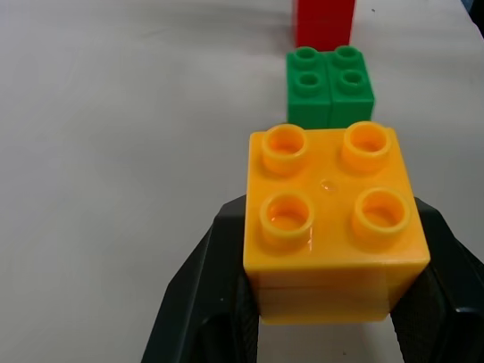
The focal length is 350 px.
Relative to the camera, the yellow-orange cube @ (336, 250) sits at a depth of 6.4 centimeters.
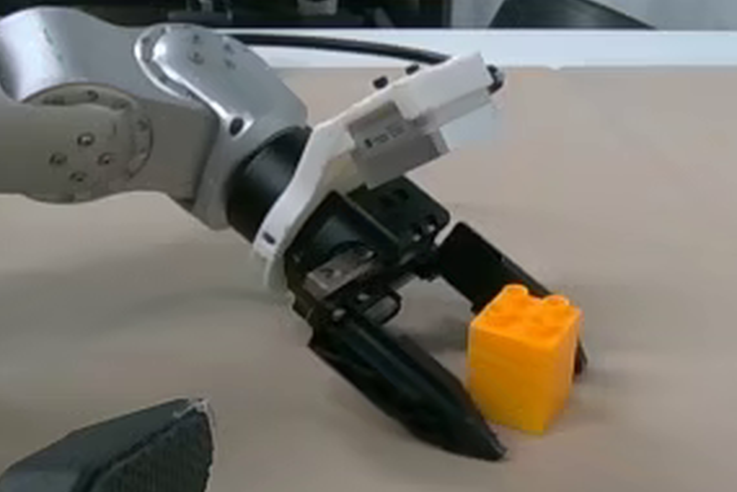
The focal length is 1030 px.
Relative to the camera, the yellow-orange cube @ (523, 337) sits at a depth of 33.9 centimeters.
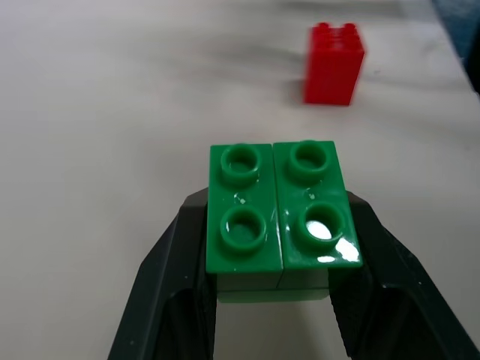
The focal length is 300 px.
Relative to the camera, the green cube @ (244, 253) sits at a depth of 6.3 centimeters.
